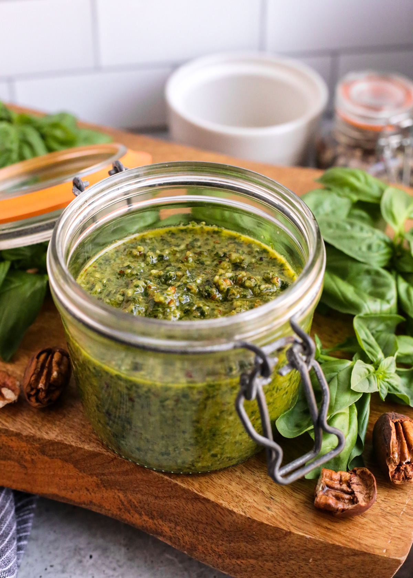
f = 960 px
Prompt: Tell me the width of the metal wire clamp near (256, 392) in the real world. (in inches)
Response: Approximately 1.2 in.

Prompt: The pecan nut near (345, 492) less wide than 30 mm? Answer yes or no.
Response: Yes.

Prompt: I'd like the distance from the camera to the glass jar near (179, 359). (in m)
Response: Approximately 0.328 m.

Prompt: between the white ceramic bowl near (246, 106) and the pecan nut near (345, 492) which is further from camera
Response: The white ceramic bowl.

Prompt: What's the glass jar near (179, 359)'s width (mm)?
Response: Approximately 113 mm.

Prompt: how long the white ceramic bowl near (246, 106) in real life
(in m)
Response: Approximately 0.102 m.

